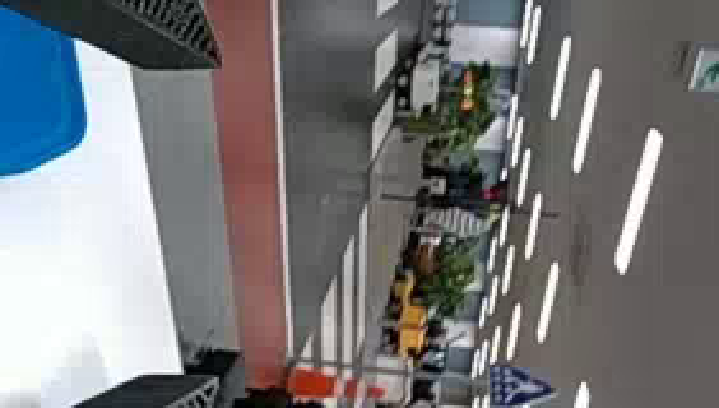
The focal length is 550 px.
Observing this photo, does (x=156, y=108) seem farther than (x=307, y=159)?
No

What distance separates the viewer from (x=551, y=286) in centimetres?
751.9

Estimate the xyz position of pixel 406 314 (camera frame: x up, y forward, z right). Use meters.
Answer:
(-2.047, 10.073, 0.881)

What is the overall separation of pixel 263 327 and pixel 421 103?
648.6cm

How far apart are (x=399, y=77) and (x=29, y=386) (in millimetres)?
9259

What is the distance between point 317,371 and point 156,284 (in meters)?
3.73

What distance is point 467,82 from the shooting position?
10358 mm

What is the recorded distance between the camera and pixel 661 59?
425.7 centimetres

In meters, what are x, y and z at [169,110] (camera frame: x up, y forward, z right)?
(0.363, 2.258, -0.735)

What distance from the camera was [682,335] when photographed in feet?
11.13

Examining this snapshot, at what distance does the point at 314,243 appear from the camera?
4747 mm

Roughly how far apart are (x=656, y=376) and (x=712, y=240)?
1.22 metres

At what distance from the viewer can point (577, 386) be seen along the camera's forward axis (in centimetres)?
585.0

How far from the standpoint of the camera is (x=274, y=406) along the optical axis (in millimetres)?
2105

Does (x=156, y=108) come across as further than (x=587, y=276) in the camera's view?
No

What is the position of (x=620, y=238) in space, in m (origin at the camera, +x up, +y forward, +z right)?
(-0.310, 4.749, 2.357)

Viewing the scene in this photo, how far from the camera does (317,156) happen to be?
15.026ft

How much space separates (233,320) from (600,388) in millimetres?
3748

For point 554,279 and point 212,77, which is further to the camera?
point 554,279

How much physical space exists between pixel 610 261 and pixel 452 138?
16.338ft

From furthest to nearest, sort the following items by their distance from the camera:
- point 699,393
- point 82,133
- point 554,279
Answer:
point 554,279 → point 699,393 → point 82,133

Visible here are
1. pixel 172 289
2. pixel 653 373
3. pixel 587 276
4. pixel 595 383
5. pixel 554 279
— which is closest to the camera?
pixel 172 289

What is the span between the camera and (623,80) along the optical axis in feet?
17.23
